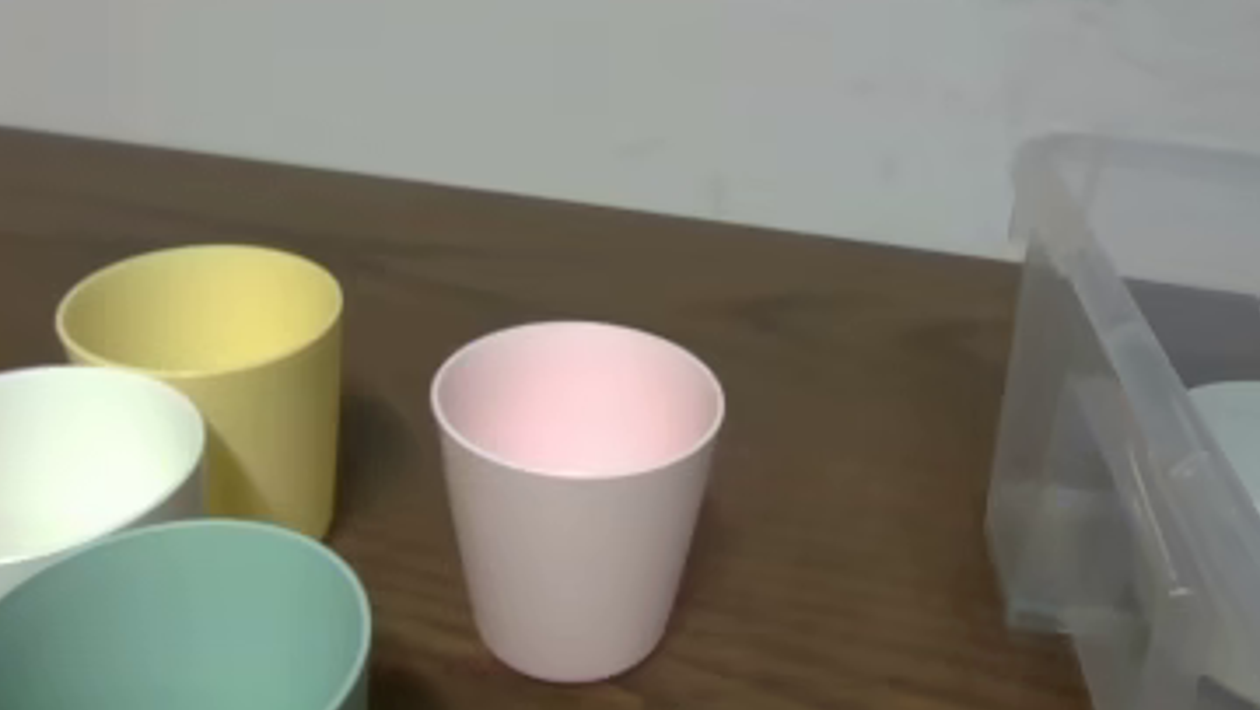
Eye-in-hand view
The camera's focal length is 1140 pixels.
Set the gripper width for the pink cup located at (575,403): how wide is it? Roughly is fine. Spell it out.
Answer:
Seven centimetres.
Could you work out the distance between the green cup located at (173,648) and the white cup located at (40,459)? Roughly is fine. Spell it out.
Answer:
Eight centimetres.
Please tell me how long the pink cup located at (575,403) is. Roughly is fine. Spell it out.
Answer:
Ten centimetres.
